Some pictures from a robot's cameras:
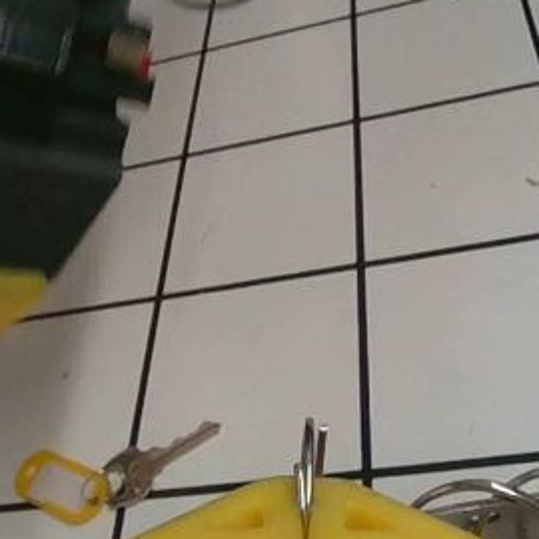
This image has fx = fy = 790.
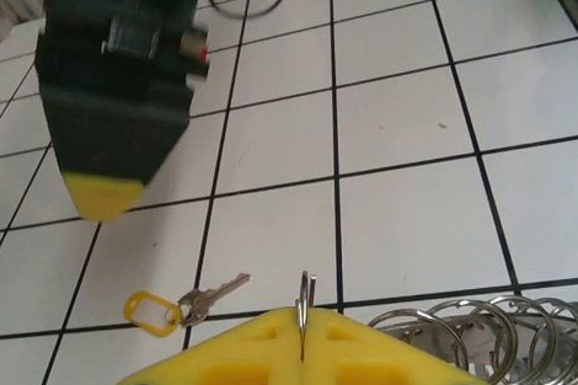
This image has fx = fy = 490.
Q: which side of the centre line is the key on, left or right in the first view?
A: left
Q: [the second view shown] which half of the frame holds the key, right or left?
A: left
